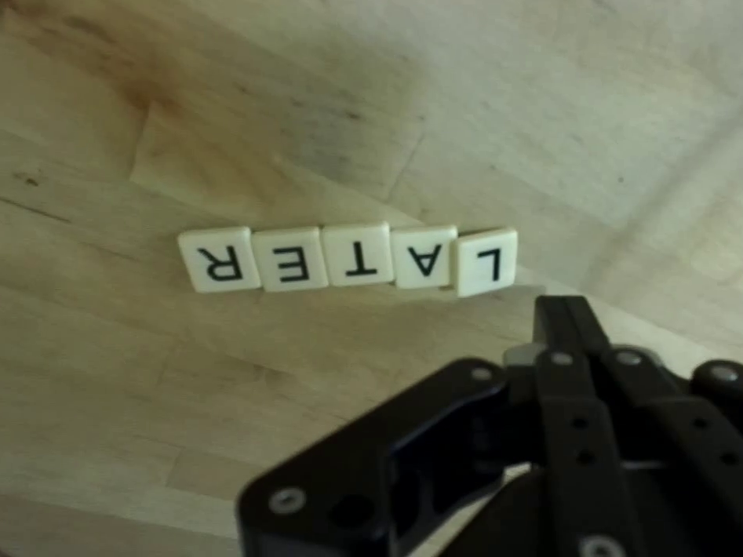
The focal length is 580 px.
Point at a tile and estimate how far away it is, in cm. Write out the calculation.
Location: (288, 248)
Endpoints: (256, 263), (323, 256)
Apparent size = sqrt((323 - 256)^2 + (263 - 256)^2) = 67 px
Physical size ≈ 1.8 cm
Depth = focal length * physical size / apparent size = 580 * 1.8 / 67 = 15.6 cm
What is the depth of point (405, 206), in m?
0.160
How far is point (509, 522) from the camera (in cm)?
8.4
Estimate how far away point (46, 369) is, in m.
0.177
